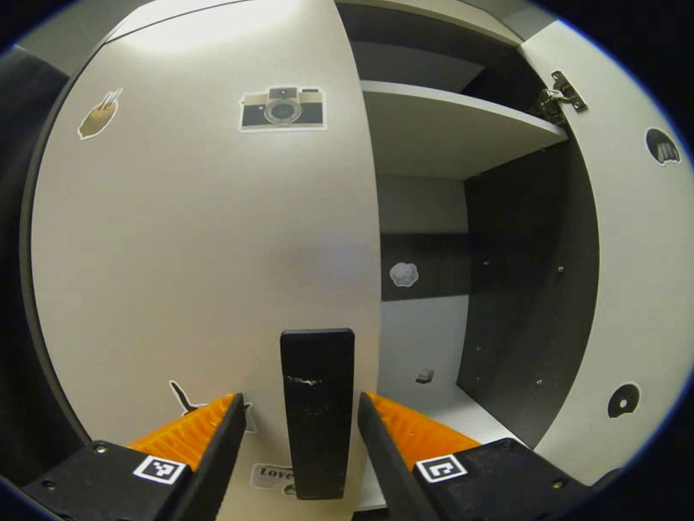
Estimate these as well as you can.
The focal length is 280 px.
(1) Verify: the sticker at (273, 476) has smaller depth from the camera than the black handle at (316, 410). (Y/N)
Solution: N.
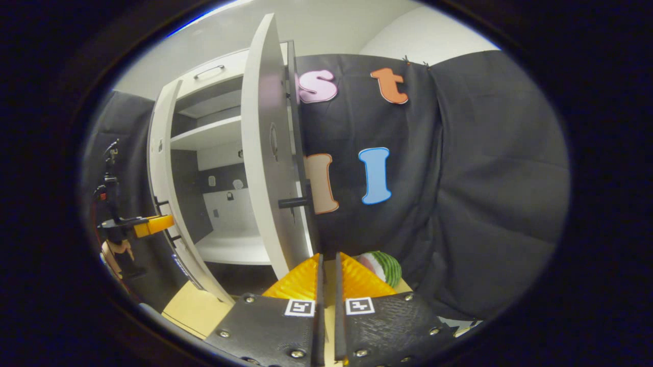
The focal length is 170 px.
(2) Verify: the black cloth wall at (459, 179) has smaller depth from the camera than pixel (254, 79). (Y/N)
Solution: N.
